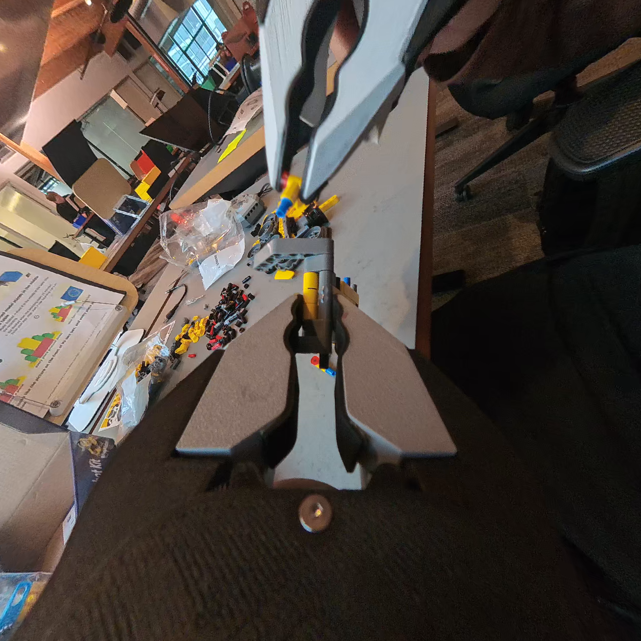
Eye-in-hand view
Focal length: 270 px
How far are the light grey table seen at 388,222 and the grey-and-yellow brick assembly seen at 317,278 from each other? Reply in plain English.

They're about 190 millimeters apart.

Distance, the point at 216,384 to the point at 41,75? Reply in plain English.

approx 7819 millimeters

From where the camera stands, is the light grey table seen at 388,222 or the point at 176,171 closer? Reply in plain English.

The light grey table seen at 388,222 is in front.

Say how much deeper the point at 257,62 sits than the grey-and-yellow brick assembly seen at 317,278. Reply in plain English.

Around 587 millimeters deeper.

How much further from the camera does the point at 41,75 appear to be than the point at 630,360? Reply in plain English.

Depth difference is 4471 millimeters.

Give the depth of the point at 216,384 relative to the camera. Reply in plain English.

It's roughly 81 millimeters from the lens.

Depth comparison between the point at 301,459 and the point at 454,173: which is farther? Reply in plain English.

The point at 454,173, I'd say.

